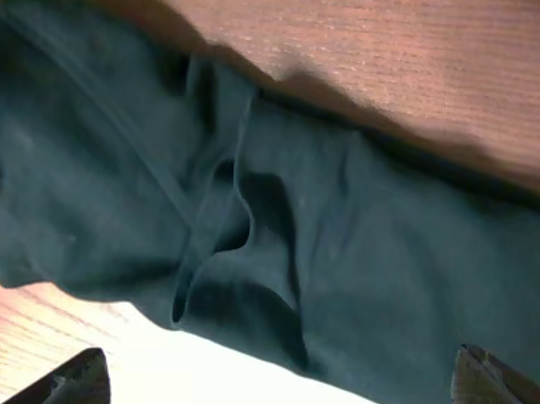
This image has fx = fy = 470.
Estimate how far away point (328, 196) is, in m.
0.247
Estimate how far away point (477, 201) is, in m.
0.227
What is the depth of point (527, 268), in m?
0.220
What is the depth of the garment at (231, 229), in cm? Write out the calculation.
Physical span ≈ 14.1 cm
Opposite edges: (192, 332), (282, 96)
Apparent span = √((282 - 192)² + (332 - 96)²) = 253 px
Depth = focal length · physical span / apparent span = 470 · 14.1 / 253 = 26.2 cm
